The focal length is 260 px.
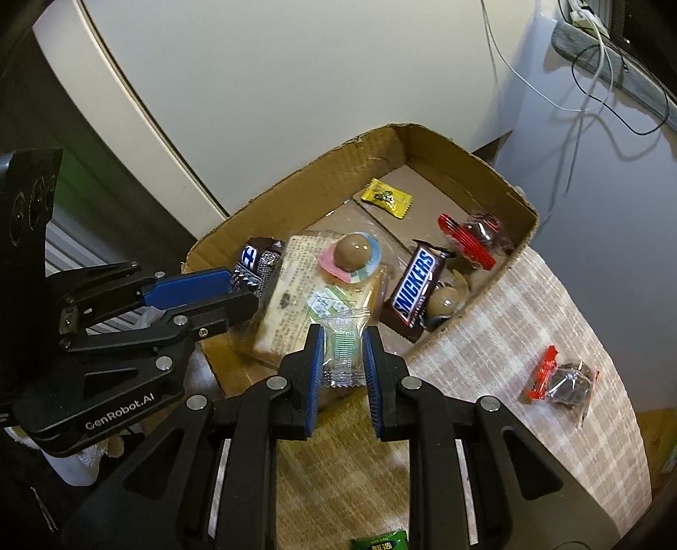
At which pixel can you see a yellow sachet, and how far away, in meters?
[386,197], 0.242 meters

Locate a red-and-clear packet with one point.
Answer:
(561, 381)

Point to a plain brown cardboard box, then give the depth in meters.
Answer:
[322, 169], 0.228 meters

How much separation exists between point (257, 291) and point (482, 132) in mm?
497

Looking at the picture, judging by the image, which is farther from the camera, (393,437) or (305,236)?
(305,236)

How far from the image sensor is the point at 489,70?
28.2 centimetres

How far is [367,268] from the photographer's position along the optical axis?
0.18 metres

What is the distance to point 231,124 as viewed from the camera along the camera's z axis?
0.631 ft

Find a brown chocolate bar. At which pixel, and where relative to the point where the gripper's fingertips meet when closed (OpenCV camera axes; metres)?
(417, 286), offset (0.057, -0.023, 0.061)

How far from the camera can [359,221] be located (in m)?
0.25

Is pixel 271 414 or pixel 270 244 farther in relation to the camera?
pixel 270 244

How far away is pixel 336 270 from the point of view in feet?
0.61

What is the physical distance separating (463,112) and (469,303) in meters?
0.36

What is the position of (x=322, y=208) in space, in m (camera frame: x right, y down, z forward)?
(-0.017, -0.059, 0.255)

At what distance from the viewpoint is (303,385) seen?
78 mm

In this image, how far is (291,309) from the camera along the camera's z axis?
0.19m

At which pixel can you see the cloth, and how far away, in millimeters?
(529,322), 178 millimeters

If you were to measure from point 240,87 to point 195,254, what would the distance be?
0.15m

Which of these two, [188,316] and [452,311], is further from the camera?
[452,311]

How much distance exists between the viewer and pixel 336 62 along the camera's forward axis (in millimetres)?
194

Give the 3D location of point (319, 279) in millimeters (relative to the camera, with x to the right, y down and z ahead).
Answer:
(-15, 8, 192)

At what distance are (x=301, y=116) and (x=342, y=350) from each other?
21.9cm
